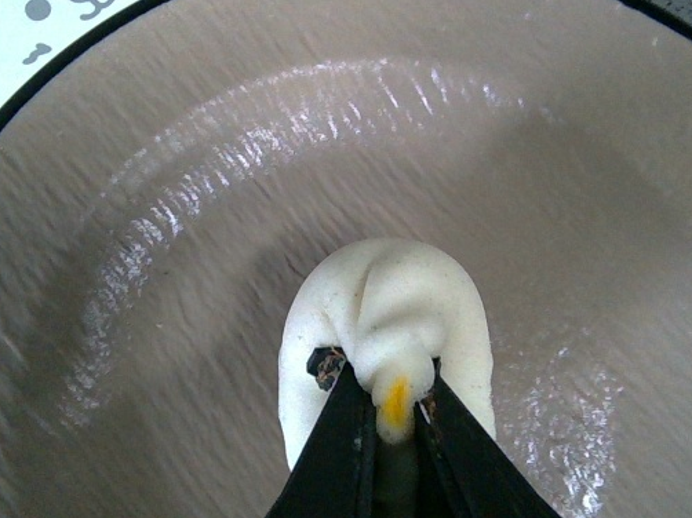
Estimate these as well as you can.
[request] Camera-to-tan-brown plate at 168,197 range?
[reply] 141mm
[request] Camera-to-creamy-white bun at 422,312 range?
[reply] 91mm
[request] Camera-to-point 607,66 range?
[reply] 135mm
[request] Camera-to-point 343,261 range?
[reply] 100mm
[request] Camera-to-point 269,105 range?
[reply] 144mm
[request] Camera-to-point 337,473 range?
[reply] 70mm
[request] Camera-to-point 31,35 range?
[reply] 195mm
